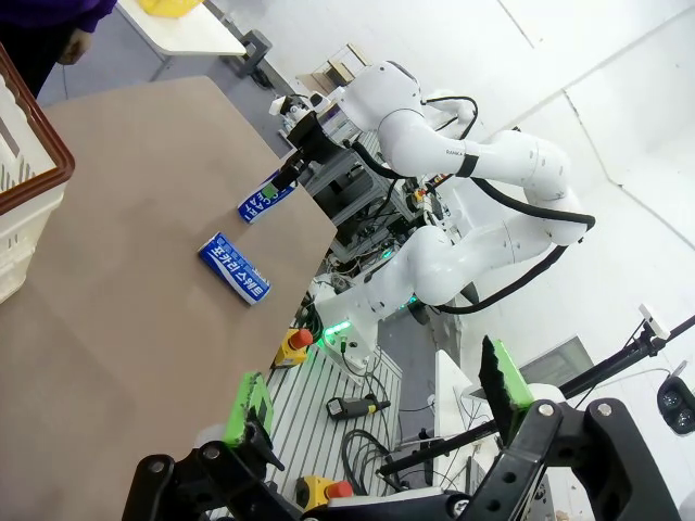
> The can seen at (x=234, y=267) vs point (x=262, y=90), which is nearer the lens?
That would be the can seen at (x=234, y=267).
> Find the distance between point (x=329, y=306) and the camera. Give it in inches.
The depth is 41 inches.
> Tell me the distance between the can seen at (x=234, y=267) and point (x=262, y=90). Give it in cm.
About 358 centimeters.
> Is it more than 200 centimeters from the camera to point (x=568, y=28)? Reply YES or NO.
YES
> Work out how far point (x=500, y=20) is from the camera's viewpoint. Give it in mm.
3203 millimeters or so.
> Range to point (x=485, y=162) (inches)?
Looks like 25 inches.
